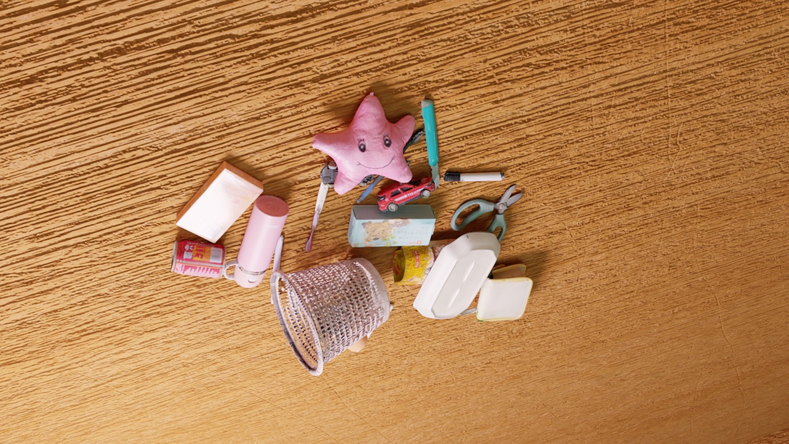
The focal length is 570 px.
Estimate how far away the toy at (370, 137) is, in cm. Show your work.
Edges: (313, 137), (410, 137)
True size ≈ 17.2 cm
Size in pixels = 410 - 313 = 97 px
Distance = focal length * true size / size in pixels = 570 * 17.2 / 97 = 101.1 cm
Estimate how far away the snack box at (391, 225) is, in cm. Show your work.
Edges: (348, 226), (435, 225)
True size ≈ 17.8 cm
Size in pixels = sqrt((435 - 348)^2 + (226 - 225)^2) = 87 px
Distance = focal length * true size / size in pixels = 570 * 17.8 / 87 = 116.6 cm
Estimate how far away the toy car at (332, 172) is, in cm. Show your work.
Edges: (321, 170), (366, 185)
True size ≈ 9.0 cm
Size in pixels = sqrt((366 - 321)^2 + (185 - 170)^2) = 47 px
Distance = focal length * true size / size in pixels = 570 * 9.0 / 47 = 109.1 cm
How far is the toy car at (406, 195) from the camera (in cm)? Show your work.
Edges: (377, 203), (432, 180)
True size ≈ 11.9 cm
Size in pixels = sqrt((432 - 377)^2 + (203 - 180)^2) = 60 px
Distance = focal length * true size / size in pixels = 570 * 11.9 / 60 = 113.0 cm
